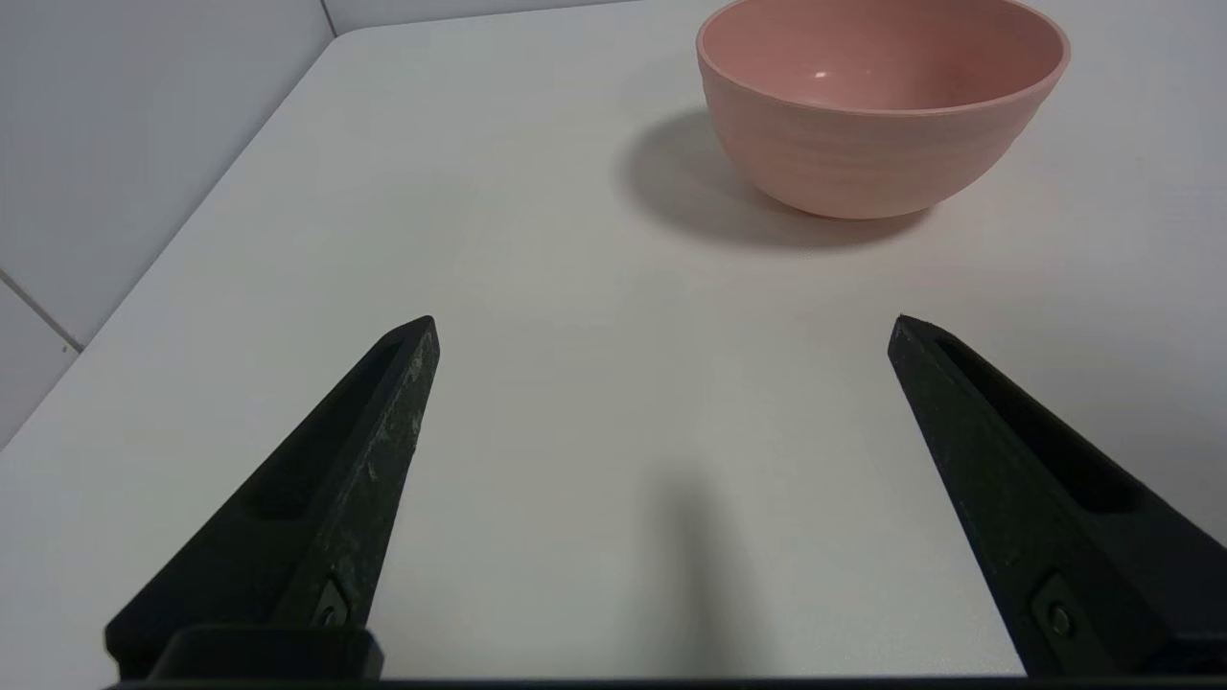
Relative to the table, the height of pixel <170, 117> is 4.6 centimetres.
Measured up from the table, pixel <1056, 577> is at 9.7 centimetres.
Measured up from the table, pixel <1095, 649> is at 9.7 centimetres.
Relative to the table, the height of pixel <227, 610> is 11.5 centimetres.
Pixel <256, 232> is 0.0 centimetres above the table.
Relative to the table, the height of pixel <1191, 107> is 0.0 centimetres.
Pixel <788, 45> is 5.0 centimetres above the table.
